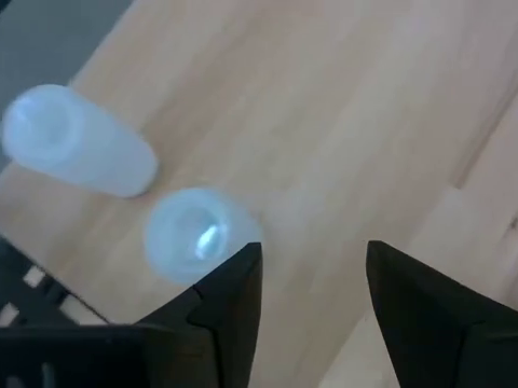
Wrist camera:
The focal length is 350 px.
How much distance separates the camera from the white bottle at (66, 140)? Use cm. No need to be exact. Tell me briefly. Looking through the camera, the white bottle at (66, 140) is about 12 centimetres away.
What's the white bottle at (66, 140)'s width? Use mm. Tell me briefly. The white bottle at (66, 140) is approximately 32 millimetres in width.
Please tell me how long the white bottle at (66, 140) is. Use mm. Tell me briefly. From one end to the other, the white bottle at (66, 140) is roughly 65 millimetres.
